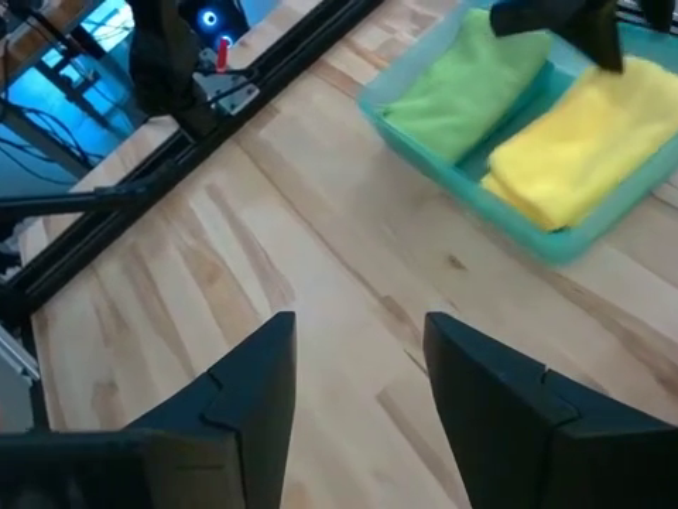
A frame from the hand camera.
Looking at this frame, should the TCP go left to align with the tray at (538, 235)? No.
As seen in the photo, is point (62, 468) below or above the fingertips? Below.
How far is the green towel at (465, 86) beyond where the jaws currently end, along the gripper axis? 36.2 centimeters.
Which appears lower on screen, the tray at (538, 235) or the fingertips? The fingertips.
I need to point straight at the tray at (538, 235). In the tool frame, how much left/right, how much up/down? 14.8 centimeters right, then 5.3 centimeters down.
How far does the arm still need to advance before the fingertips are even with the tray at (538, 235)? 23.4 centimeters.
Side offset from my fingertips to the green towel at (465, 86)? 11.7 centimeters right.
